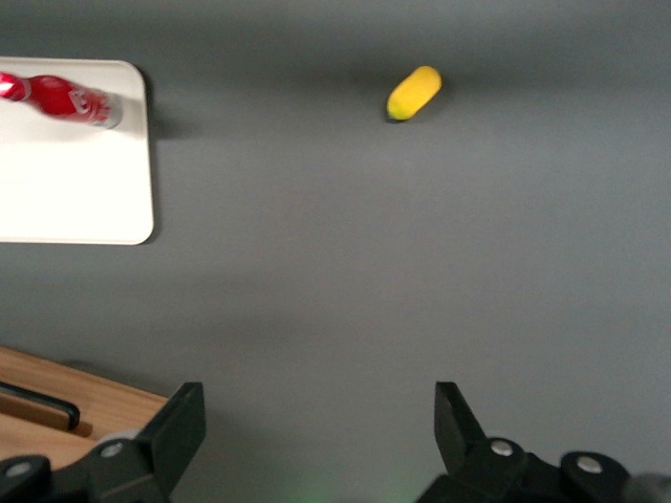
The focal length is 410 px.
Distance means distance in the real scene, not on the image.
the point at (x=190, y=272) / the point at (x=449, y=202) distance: 420 millimeters
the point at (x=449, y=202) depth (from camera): 621 millimeters
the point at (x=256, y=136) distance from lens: 600 millimeters
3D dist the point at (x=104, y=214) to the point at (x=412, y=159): 480 millimeters
